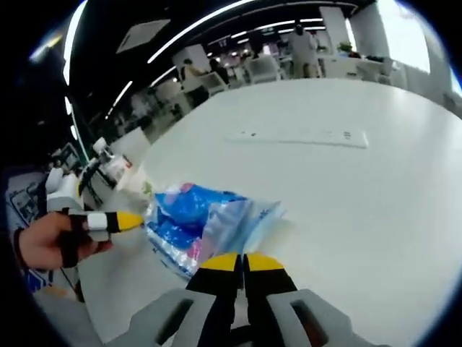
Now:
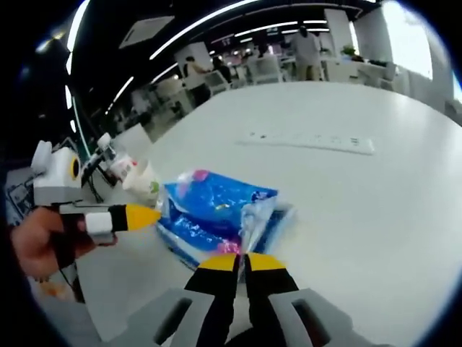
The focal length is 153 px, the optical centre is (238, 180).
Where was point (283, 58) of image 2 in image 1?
[281, 58]
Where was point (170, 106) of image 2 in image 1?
[169, 109]
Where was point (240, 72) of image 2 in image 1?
[238, 73]
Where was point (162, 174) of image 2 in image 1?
[155, 177]
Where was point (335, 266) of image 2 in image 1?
[324, 267]
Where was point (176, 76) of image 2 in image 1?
[175, 79]
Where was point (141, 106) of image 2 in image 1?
[141, 110]
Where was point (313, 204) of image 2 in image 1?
[302, 202]
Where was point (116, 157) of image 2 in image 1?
[111, 161]
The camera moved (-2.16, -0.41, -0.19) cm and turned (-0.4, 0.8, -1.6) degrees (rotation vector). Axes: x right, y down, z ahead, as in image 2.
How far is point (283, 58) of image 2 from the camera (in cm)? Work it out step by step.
In image 1: (281, 58)
Lens distortion: too large to triangulate
Depth by eye ≈ 212.6 cm
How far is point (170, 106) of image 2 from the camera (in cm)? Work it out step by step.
In image 1: (169, 109)
Lens distortion: too large to triangulate
Depth by eye ≈ 371.3 cm
